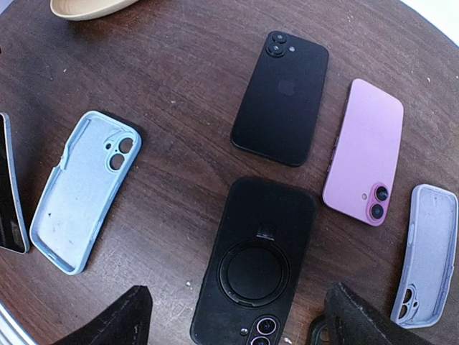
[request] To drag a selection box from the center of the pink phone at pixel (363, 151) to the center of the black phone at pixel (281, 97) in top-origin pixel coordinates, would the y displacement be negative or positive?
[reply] Negative.
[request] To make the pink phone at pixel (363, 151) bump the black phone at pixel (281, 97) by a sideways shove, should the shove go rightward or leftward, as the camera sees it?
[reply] Leftward.
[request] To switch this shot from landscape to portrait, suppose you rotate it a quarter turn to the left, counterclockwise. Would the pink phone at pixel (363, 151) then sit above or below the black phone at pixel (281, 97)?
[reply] Above.
